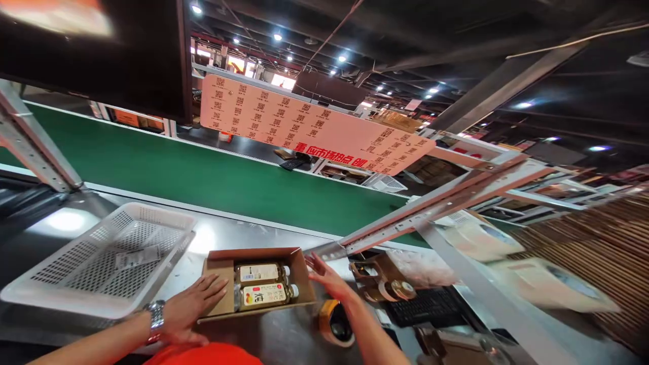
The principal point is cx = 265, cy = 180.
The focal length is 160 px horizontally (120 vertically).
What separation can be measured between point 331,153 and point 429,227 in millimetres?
547

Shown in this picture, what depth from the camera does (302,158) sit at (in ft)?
6.392

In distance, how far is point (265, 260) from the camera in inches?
21.94

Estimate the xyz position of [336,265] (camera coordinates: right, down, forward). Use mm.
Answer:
(372, 590, 840)

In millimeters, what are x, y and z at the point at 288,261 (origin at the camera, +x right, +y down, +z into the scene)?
(86, 399, 602)

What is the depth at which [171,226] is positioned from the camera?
0.798 metres

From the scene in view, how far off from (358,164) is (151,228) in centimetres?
94.5

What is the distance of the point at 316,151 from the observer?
1.514 ft

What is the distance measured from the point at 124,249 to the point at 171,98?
2.523 feet

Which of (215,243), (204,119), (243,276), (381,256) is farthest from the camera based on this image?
(381,256)

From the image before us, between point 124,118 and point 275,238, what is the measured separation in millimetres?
2011

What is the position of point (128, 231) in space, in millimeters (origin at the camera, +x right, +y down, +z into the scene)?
(-615, 300, 716)

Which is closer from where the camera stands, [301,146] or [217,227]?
[301,146]

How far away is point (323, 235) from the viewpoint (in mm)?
975

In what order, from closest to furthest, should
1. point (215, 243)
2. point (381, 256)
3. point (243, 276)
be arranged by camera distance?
point (243, 276) → point (215, 243) → point (381, 256)

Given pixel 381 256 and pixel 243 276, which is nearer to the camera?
pixel 243 276

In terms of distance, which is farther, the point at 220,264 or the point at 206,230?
the point at 206,230

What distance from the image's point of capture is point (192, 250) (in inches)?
28.85

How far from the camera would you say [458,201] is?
548 millimetres

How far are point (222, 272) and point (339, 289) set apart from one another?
1.116ft

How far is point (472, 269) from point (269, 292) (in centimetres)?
58.3

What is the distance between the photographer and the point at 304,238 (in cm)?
92.5

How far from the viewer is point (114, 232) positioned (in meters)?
0.678
